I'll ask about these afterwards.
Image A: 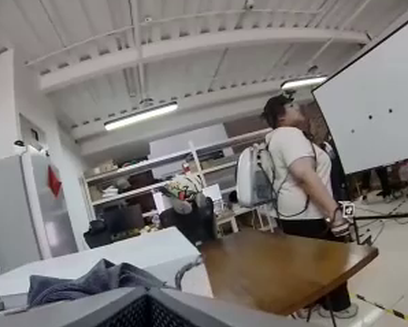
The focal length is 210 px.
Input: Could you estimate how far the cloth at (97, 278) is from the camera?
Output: 0.16 m
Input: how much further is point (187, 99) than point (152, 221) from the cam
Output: 0.76 m
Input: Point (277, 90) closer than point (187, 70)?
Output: no
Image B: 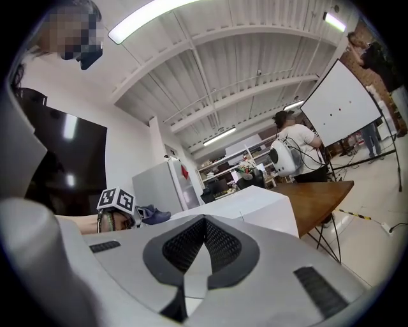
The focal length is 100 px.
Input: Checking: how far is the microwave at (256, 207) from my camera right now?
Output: 0.17 m
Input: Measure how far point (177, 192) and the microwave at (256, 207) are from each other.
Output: 0.80 m
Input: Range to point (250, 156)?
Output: 3.23 m
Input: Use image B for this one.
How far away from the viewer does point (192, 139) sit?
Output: 3.52 m
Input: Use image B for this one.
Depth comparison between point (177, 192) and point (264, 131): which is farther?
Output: point (264, 131)
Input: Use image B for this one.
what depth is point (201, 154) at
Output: 4.06 m
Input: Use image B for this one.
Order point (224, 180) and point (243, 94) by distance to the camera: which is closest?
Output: point (243, 94)
